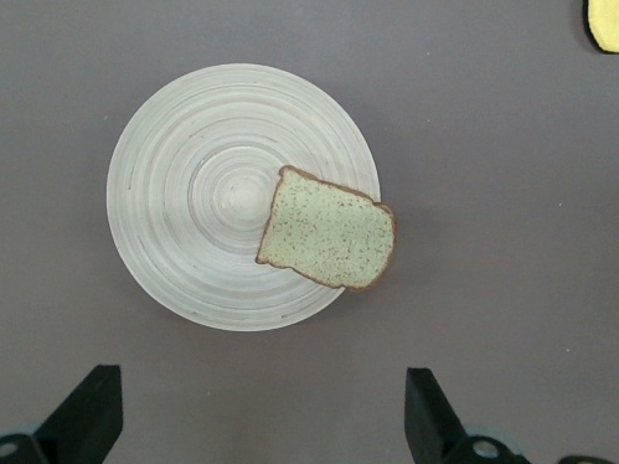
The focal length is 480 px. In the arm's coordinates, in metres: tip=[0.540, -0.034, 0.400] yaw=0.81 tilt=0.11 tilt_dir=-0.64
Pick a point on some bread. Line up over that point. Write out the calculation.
Bread: at (326, 232)
Going straight down, the gripper lands at: (282, 184)
Offset right in the picture: about 0.047 m
Offset up in the picture: about -0.051 m
Picture right, in the arm's axes = (cos(yaw), sin(yaw)) = (cos(0.81), sin(0.81)) = (0.689, 0.724)
Picture up, in the arm's axes = (-sin(yaw), cos(yaw)) = (-0.724, 0.689)
Move = offset right * picture right + offset up * picture up = 0.047 * (0.689, 0.724) + (-0.051) * (-0.724, 0.689) = (0.069, -0.001) m
Goal = tip + move = (0.540, -0.034) + (0.069, -0.001) = (0.609, -0.035) m
Length of the move = sqrt(0.069^2 + (-0.001)^2) = 0.069 m
Lined up before moving (within 0.02 m)? 0.069 >= 0.02, so no
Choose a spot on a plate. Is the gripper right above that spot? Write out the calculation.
Plate: at (200, 155)
Going straight down, the gripper lands at: (282, 184)
Offset right in the picture: about -0.092 m
Offset up in the picture: about 0.033 m
Picture right, in the arm's axes = (cos(yaw), sin(yaw)) = (cos(0.81), sin(0.81)) = (0.689, 0.724)
Picture up, in the arm's axes = (-sin(yaw), cos(yaw)) = (-0.724, 0.689)
Move = offset right * picture right + offset up * picture up = -0.092 * (0.689, 0.724) + 0.033 * (-0.724, 0.689) = (-0.087, -0.044) m
Goal = tip + move = (0.540, -0.034) + (-0.087, -0.044) = (0.453, -0.078) m
Length of the move = sqrt((-0.087)^2 + (-0.044)^2) = 0.097 m
Lined up (within 0.02 m)? 0.097 >= 0.02, so no
